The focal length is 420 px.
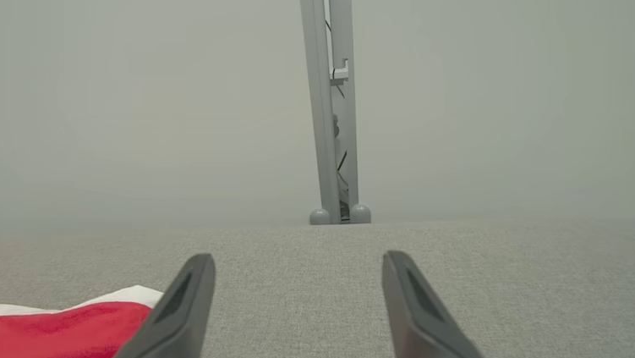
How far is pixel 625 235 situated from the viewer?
0.433 m

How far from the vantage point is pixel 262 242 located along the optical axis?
0.466 m

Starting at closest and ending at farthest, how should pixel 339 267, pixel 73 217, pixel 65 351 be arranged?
pixel 65 351 → pixel 339 267 → pixel 73 217

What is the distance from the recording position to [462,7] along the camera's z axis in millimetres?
658

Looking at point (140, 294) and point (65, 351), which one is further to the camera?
point (140, 294)

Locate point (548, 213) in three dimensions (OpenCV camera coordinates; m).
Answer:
(0.418, 0.065, 0.777)

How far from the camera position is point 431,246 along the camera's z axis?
42.9cm

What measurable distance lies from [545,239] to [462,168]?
336mm

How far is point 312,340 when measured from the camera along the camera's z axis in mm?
305

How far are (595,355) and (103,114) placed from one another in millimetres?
778

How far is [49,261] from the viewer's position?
46.0 cm

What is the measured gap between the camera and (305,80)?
714 mm

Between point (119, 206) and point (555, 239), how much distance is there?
29.51 inches

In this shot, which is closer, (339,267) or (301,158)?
(339,267)

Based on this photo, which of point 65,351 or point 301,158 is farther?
point 301,158

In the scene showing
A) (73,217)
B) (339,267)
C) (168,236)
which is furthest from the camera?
(73,217)

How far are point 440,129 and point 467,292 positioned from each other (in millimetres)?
431

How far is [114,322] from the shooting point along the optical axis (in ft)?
0.912

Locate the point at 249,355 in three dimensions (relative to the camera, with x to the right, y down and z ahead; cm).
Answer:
(-5.1, 13.0, 29.4)

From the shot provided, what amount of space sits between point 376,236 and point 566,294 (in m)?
0.185

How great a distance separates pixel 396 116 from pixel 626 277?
43.7 centimetres

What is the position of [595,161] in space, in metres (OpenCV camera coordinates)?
(0.469, -0.028, 0.732)

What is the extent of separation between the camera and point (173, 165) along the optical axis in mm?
781
